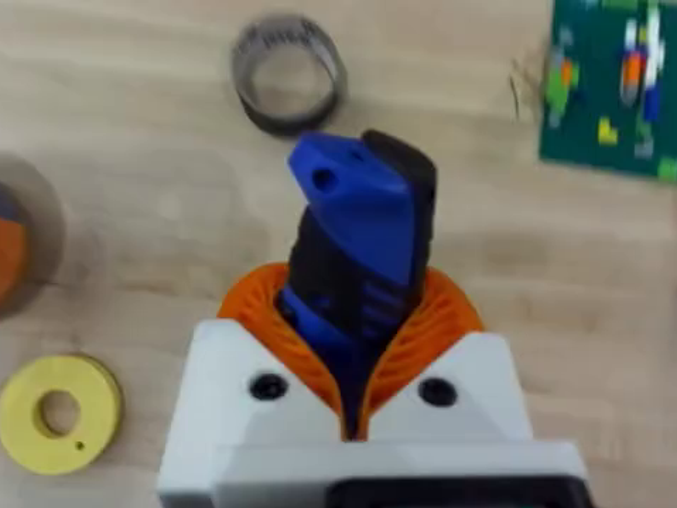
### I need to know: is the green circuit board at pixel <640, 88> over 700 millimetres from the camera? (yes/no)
No.

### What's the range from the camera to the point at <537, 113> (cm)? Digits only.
45

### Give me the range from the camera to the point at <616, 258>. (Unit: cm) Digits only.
45

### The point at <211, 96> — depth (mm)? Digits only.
439

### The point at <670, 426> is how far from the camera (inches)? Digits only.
17

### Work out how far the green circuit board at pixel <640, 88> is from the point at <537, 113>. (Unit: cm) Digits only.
9

